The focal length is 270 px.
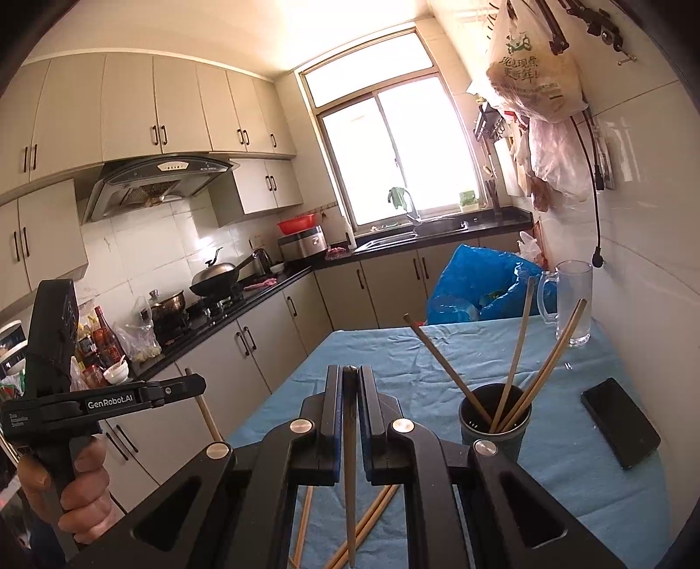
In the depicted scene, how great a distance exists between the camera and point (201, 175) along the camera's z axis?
1.229m

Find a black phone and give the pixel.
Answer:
[621,429]

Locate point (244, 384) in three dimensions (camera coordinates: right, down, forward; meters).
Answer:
(-0.486, 0.399, 1.209)

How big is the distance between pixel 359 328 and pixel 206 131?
5.567ft

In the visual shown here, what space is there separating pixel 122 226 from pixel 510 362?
181.9 centimetres

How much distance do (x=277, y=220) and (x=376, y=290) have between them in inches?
49.17

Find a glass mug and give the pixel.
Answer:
(573,302)

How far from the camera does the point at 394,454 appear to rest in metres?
0.072

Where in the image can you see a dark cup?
(495, 431)

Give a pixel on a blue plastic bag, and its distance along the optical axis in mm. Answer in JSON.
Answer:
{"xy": [477, 280], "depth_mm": 807}

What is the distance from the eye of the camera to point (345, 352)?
663 millimetres

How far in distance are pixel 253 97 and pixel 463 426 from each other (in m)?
2.431

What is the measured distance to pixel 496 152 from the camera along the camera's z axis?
1.377 metres

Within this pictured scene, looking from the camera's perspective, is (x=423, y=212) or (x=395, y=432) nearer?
(x=395, y=432)

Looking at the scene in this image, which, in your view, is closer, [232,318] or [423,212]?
[232,318]

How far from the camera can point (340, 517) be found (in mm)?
252

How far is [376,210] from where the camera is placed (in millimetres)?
2185

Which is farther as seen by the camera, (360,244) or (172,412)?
(360,244)

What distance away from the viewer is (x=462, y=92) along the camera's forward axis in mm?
1398

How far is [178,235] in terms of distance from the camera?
1.481 m

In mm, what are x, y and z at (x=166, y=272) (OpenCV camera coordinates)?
(-1099, -188, 1391)
